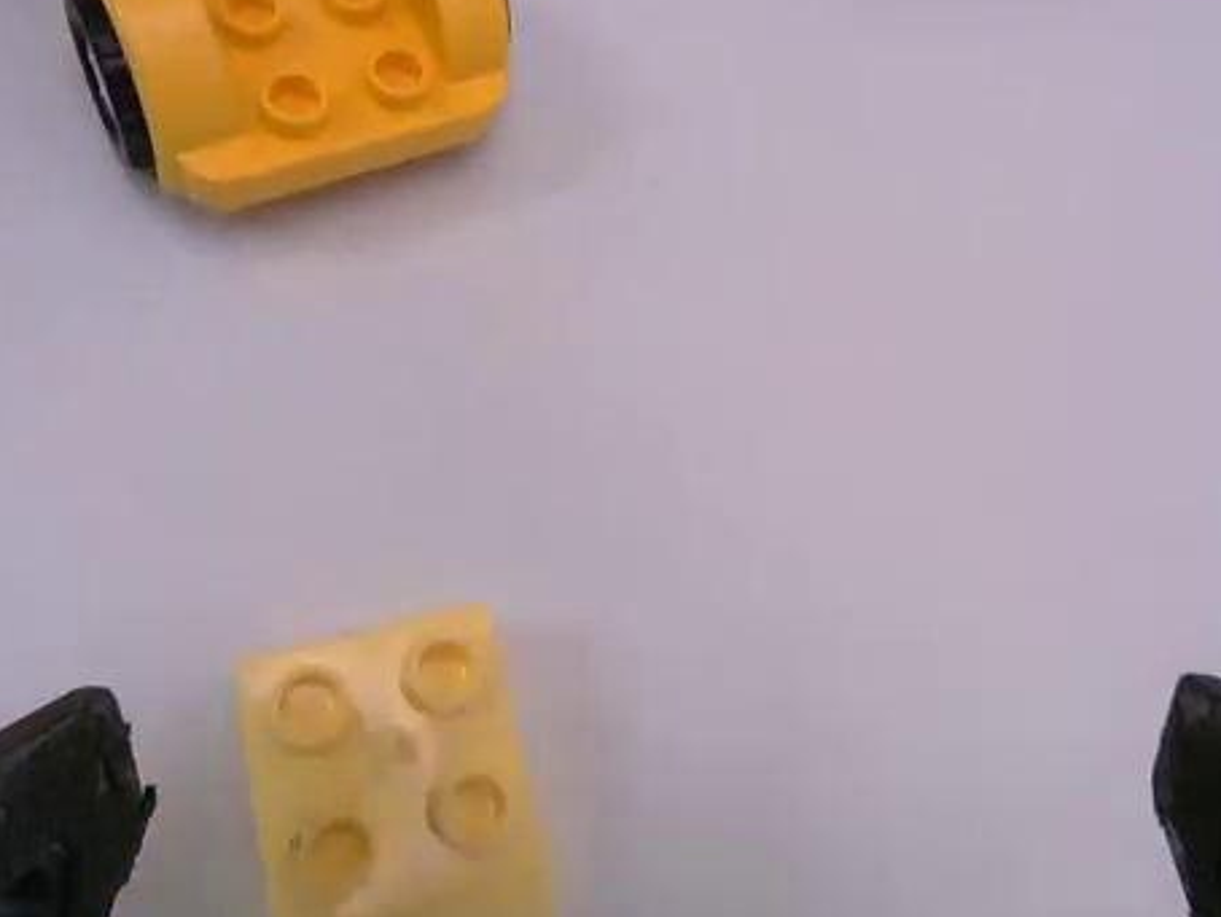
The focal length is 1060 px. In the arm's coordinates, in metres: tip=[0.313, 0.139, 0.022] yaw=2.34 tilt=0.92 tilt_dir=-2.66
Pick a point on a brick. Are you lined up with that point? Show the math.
Brick: at (410, 904)
Spot straight below the gripper: (533, 765)
Offset right in the picture ≈ -0.014 m
Offset up in the picture ≈ -0.016 m
Picture right, in the arm's axes = (cos(yaw), sin(yaw)) = (cos(2.34), sin(2.34)) = (-0.696, 0.718)
Picture up, in the arm's axes = (-sin(yaw), cos(yaw)) = (-0.718, -0.696)
Move = offset right × picture right + offset up × picture up = -0.014 × (-0.696, 0.718) + (-0.016) × (-0.718, -0.696) = (0.021, 0.001) m
New position = tip + move = (0.313, 0.139) + (0.021, 0.001) = (0.334, 0.140) m
Length of the move = √(0.021² + 0.001²) = 0.021 m
Lined up (within 0.02 m)? 0.021 ≥ 0.02, so no
